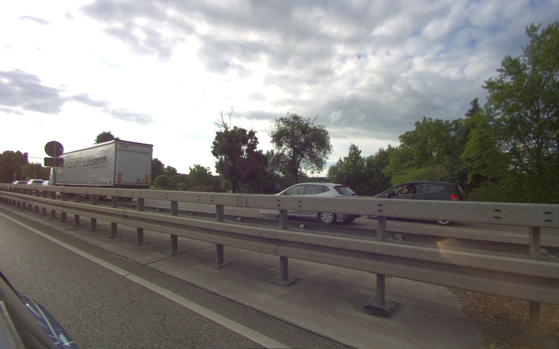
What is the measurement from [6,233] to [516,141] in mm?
21861

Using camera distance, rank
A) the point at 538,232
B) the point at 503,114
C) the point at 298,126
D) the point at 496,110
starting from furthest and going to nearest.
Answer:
the point at 298,126
the point at 503,114
the point at 496,110
the point at 538,232

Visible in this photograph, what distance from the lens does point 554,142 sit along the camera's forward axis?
13.1m

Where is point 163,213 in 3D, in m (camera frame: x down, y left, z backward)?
(1.71, 4.95, -12.91)

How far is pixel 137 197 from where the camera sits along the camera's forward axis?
6.28 meters

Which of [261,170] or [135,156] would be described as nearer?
[135,156]

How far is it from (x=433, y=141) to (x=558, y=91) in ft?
111

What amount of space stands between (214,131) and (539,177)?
73.1ft

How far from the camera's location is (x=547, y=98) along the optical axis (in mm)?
12561

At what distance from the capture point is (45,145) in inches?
416

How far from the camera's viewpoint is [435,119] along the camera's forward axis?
44684mm

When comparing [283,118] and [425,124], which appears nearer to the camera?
[283,118]

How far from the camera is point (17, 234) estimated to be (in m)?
7.74

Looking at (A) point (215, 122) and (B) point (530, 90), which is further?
(A) point (215, 122)

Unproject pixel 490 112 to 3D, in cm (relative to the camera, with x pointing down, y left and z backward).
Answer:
(-299, -1077, -1452)

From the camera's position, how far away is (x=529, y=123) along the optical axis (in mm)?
13597

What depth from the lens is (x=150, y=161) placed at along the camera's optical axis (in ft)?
67.2

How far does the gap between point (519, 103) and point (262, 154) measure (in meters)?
18.1

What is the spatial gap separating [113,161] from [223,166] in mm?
9722

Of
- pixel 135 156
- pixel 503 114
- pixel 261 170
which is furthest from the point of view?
pixel 261 170

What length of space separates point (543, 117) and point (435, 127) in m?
34.3

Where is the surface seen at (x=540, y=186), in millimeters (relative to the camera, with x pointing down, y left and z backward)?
(566, -12111, -13274)

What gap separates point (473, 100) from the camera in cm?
2269
